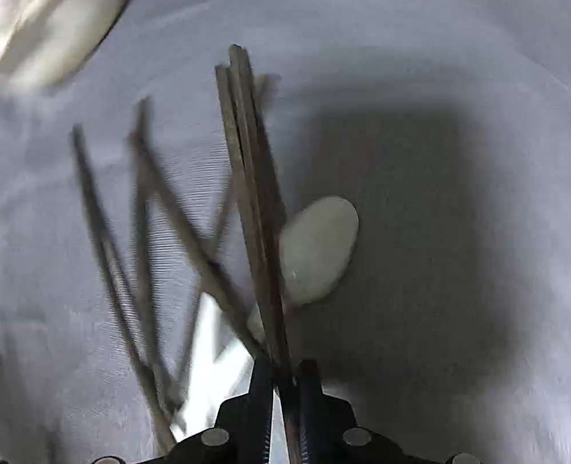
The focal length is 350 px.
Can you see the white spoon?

yep

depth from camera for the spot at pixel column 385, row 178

5 inches

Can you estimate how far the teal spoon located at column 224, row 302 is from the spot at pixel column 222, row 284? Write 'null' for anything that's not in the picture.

null

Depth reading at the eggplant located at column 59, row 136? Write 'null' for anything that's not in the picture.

null

